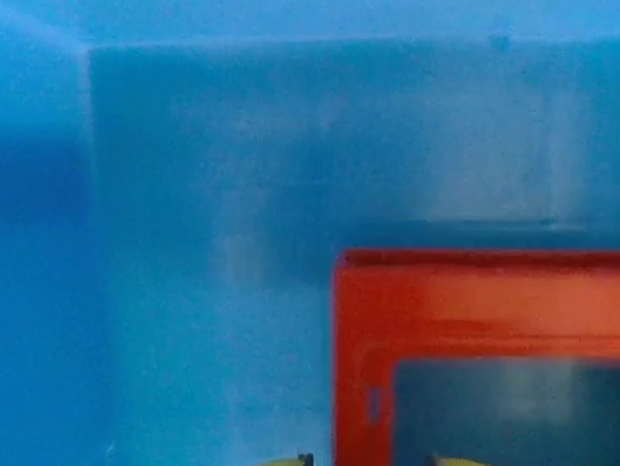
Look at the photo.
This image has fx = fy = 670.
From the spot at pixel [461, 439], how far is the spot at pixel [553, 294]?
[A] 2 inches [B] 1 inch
[A]
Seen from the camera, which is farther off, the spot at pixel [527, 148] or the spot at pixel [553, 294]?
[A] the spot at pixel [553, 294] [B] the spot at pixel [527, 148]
[B]
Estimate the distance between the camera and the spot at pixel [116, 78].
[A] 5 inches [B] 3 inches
[A]
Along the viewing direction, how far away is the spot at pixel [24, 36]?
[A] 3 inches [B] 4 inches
[B]
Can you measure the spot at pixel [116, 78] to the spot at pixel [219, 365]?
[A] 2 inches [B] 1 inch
[A]
